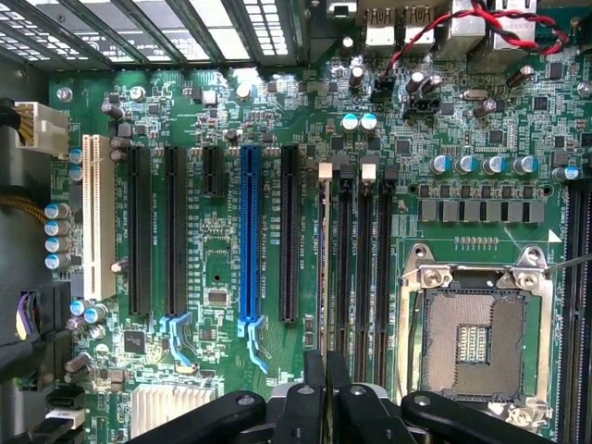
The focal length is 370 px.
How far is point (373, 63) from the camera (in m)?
0.185
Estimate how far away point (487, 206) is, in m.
0.179
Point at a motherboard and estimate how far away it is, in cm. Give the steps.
Position in the image: (264, 216)
Edges: (48, 248), (584, 243)
Span in the image = √((584 - 48)² + (248 - 243)²) = 536 px
Physical span ≈ 27.8 cm
Distance from the camera = focal length × physical span / span in the image = 370 × 27.8 / 536 = 19.2 cm
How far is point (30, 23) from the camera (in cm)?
15.0
